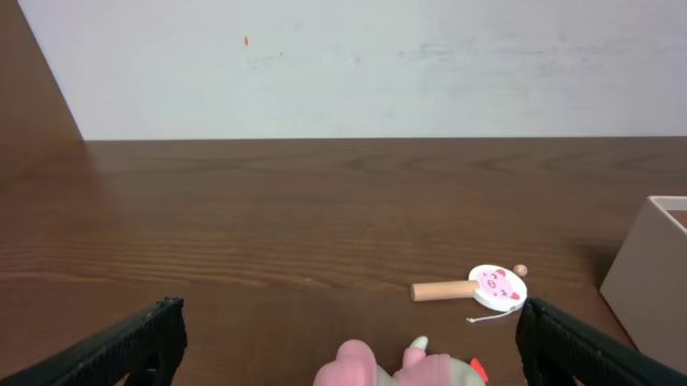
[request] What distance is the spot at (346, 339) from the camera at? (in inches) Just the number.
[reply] 10.9
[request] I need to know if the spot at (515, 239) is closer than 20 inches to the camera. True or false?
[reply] true
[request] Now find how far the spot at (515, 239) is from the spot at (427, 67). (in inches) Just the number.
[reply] 12.0
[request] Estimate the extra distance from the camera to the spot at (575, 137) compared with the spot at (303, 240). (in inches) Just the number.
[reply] 7.7
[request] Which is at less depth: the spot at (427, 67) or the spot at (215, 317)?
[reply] spot at (215, 317)
